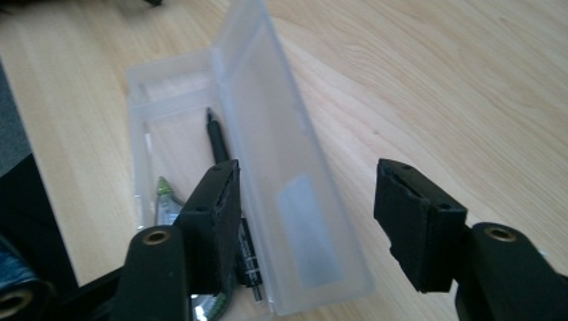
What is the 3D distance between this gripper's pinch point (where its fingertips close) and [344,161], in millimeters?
115

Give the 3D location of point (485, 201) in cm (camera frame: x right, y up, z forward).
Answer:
(14.4, -2.8, 20.5)

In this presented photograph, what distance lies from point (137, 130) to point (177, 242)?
0.648ft

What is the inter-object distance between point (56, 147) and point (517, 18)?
42.8cm

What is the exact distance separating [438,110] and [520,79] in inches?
3.24

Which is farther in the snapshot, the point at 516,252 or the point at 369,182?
the point at 369,182

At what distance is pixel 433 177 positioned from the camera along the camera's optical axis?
0.214 meters

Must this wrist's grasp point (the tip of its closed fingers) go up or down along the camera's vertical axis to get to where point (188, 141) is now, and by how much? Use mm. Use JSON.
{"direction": "up", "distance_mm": 24}

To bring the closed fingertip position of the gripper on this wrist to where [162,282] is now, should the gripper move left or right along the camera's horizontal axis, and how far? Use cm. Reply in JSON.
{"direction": "left", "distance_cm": 3.2}

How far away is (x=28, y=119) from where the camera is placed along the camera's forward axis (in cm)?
24.1

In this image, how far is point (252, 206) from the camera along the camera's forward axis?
20.8 cm

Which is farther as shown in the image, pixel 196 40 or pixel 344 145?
pixel 196 40

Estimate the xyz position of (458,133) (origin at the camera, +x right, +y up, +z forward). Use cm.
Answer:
(13.9, 2.2, 22.8)

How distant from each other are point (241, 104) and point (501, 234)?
199mm

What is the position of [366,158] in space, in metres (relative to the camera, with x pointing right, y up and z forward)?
(0.063, 0.002, 0.221)

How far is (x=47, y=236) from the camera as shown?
262mm

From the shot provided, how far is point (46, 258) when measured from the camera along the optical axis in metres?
0.243

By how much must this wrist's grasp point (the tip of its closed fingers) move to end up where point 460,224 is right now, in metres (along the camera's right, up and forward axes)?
(0.033, -0.007, -0.044)

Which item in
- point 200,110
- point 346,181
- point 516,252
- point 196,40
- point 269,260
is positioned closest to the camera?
point 516,252

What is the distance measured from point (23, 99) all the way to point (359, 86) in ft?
0.955

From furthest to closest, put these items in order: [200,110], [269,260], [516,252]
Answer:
[200,110] > [269,260] > [516,252]

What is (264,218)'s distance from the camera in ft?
0.669

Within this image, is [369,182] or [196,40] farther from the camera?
[196,40]

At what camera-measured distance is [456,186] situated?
0.211 m

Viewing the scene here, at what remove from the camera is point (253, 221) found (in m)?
0.202

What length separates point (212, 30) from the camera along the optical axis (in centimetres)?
28.1

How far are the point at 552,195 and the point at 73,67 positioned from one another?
0.405 metres
